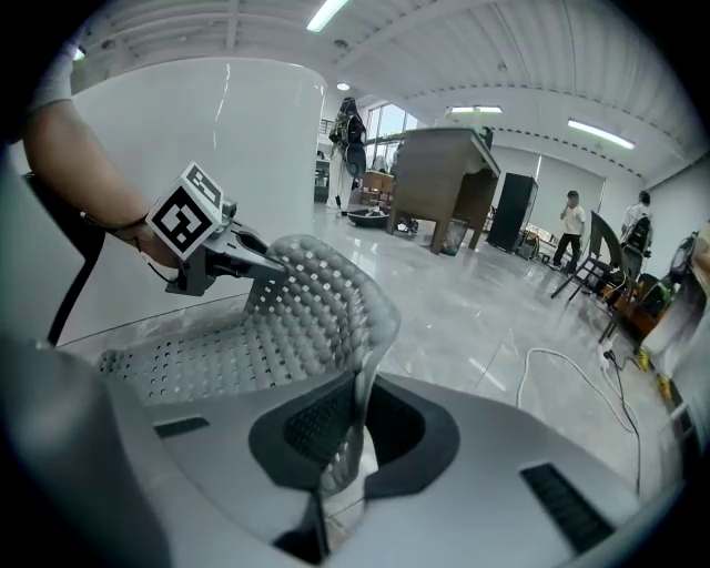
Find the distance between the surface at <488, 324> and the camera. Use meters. That's 0.428m.
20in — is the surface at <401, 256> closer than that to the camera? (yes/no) No
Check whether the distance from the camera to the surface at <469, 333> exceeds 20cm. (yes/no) Yes
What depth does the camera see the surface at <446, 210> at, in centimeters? I'd estimate 82.5cm.
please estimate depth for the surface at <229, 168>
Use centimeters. I'd estimate 25.3cm.
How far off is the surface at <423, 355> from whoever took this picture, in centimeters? Its depth is about 31.7cm.
